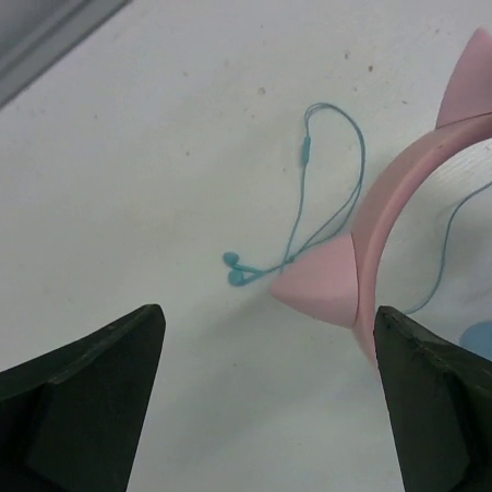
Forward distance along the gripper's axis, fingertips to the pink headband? Roughly 4.6 centimetres.
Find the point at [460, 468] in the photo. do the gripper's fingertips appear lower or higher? The gripper's fingertips are higher in the photo.
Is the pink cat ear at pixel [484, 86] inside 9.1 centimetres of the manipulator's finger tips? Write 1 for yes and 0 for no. 0
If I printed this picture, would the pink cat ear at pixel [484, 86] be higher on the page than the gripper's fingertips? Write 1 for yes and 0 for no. 1.
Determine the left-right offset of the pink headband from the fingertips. Just about 2.9 centimetres to the right.
